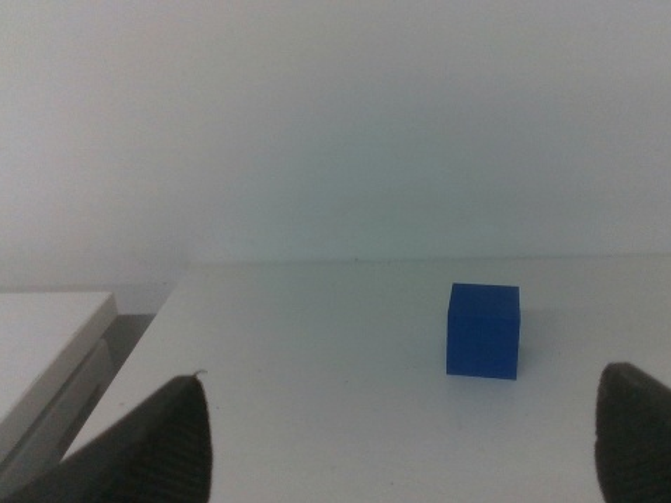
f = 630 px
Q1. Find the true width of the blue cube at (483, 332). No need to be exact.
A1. 5 centimetres

